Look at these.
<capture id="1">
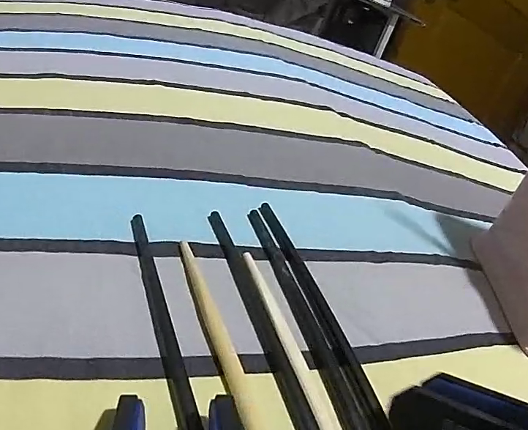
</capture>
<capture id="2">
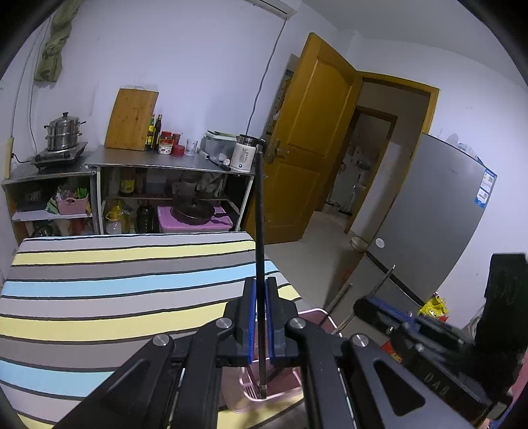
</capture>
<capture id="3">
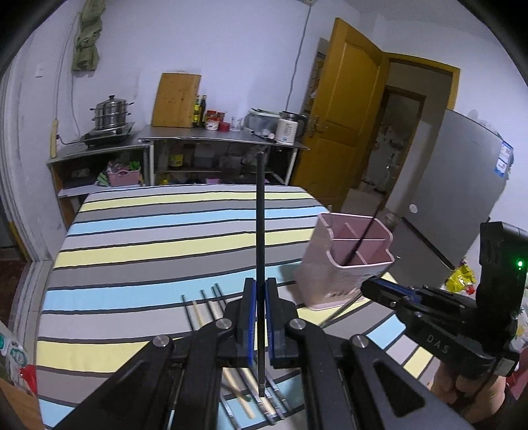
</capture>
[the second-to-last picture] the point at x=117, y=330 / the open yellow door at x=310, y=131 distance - 175 cm
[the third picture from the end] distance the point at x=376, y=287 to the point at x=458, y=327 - 5 cm
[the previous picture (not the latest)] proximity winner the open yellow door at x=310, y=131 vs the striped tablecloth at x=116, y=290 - the striped tablecloth
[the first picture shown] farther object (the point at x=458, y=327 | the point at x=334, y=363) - the point at x=458, y=327
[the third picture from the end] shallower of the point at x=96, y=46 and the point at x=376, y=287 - the point at x=376, y=287
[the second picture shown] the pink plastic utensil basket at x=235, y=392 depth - 20 cm
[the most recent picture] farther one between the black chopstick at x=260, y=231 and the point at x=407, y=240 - the point at x=407, y=240
